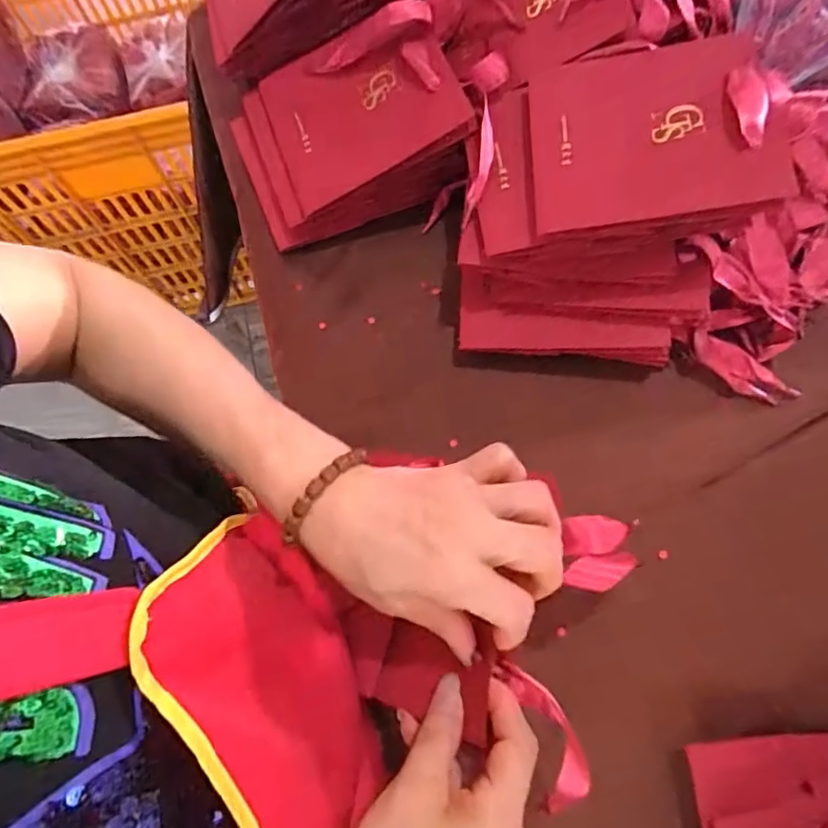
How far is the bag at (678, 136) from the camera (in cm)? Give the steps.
Edge pixels: (532, 174), (782, 127)
True size ~ 15.7 cm
Size in the image = sqrt((782 - 532)**2 + (174 - 127)**2) = 254 px
Focal length ~ 550 px
Distance from the camera = focal length * true size / size in the image = 550 * 15.7 / 254 = 34.0 cm
